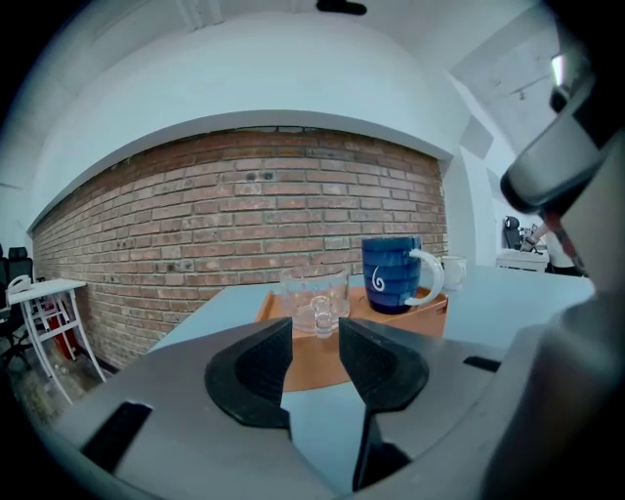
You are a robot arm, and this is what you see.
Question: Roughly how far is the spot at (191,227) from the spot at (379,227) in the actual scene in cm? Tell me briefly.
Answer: ~81.3 centimetres

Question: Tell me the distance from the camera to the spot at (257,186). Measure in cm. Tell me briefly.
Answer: Depth: 54.1 centimetres.

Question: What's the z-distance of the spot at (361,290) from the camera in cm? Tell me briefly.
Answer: Depth: 24.5 centimetres.

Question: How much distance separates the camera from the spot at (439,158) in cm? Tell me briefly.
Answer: I'd estimate 67.6 centimetres.

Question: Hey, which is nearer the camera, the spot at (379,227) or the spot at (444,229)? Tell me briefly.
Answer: Going with the spot at (379,227).

